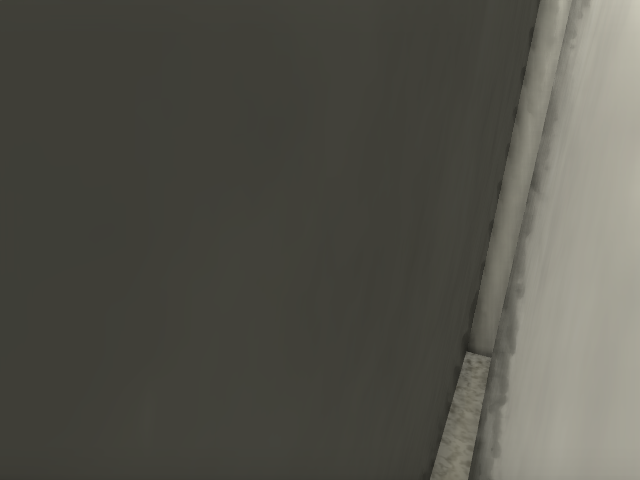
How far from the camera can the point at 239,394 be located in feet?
0.608

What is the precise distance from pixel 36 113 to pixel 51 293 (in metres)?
0.030

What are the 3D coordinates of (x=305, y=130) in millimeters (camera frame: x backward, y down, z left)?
(-191, -36, 5)

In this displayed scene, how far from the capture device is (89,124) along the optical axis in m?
0.098

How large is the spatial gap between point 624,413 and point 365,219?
0.179 meters

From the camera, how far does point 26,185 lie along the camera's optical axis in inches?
3.47

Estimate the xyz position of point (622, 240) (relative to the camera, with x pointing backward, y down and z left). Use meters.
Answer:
(-0.172, 0.000, -0.089)

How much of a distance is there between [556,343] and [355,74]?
158 millimetres

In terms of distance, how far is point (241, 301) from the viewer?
0.563 feet

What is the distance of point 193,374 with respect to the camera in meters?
0.153

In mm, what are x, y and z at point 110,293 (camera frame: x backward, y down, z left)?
(-113, 10, 40)

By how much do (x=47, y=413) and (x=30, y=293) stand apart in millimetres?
24

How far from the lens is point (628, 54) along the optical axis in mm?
250

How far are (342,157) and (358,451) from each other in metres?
0.261

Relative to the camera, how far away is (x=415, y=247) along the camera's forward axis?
1.556ft

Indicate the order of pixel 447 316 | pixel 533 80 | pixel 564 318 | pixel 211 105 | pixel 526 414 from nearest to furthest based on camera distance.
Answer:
pixel 211 105, pixel 564 318, pixel 526 414, pixel 447 316, pixel 533 80

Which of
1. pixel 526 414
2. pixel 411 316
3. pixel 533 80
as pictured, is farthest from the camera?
pixel 533 80

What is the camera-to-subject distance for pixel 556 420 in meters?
0.224

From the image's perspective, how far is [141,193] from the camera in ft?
0.379

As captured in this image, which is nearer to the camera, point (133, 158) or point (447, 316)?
point (133, 158)

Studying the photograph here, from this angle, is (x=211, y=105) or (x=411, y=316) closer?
(x=211, y=105)

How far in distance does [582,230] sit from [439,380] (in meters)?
0.905

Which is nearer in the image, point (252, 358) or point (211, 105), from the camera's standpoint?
point (211, 105)
